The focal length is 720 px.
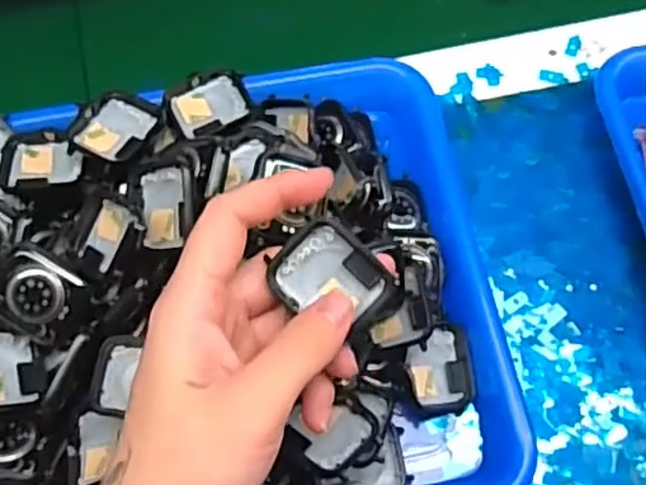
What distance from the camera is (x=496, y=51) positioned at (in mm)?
446

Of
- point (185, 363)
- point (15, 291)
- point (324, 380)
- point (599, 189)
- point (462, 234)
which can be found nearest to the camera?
point (185, 363)

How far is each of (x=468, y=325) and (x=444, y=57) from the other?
17.6cm

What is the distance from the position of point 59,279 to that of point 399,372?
16.2 cm

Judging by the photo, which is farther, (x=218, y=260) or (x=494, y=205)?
(x=494, y=205)

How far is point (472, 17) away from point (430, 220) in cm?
16.5

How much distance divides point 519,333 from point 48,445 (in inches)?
9.13

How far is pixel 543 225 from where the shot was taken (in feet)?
1.30

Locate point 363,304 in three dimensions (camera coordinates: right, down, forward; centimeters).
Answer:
(1.6, 2.5, 28.6)

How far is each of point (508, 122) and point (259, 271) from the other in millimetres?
212

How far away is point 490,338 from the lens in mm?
349

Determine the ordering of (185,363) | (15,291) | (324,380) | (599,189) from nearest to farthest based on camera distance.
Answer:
(185,363) → (324,380) → (15,291) → (599,189)

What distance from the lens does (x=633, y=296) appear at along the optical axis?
38.2 centimetres

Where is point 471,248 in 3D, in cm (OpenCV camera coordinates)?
(7.6, 0.3, 36.6)

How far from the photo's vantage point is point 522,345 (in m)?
0.36

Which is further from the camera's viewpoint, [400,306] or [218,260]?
[400,306]

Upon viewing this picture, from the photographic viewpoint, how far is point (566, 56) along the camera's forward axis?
443 millimetres

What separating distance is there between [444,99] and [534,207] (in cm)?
8.5

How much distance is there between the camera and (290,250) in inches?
11.20

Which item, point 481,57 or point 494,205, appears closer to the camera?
point 494,205

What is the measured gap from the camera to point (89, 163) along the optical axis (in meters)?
0.36

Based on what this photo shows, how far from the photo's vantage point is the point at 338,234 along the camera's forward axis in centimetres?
28.6

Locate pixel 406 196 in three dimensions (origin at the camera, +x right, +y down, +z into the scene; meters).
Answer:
(0.045, -0.024, 0.383)
